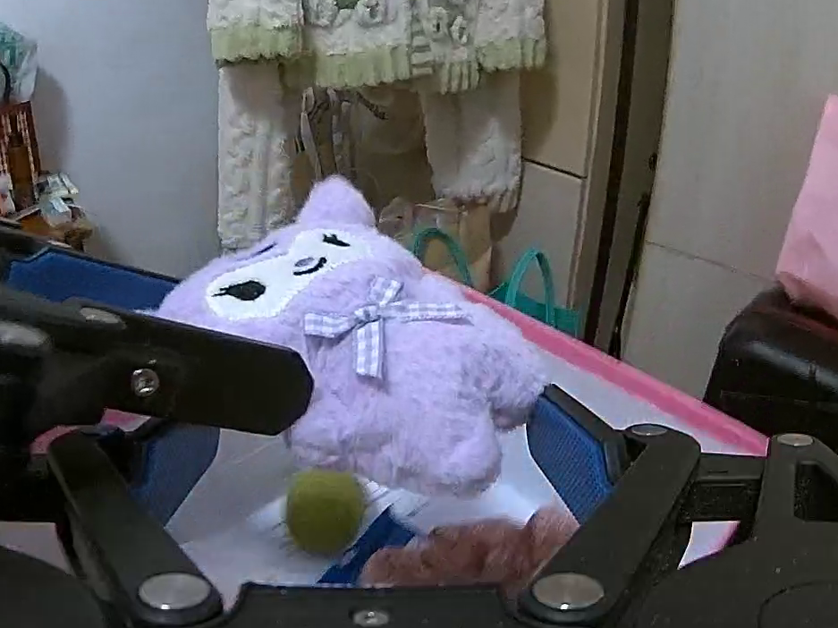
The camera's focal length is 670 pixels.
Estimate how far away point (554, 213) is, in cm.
124.4
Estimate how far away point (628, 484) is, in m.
0.077
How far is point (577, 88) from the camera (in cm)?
112.1
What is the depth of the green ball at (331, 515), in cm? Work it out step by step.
Real size ~ 4.0 cm
Endpoints: (282, 502), (363, 524)
Size in pixels = sqrt((363 - 282)**2 + (524 - 502)**2) = 84 px
Distance from the camera = focal length * real size / size in pixels = 670 * 4.0 / 84 = 31.9 cm
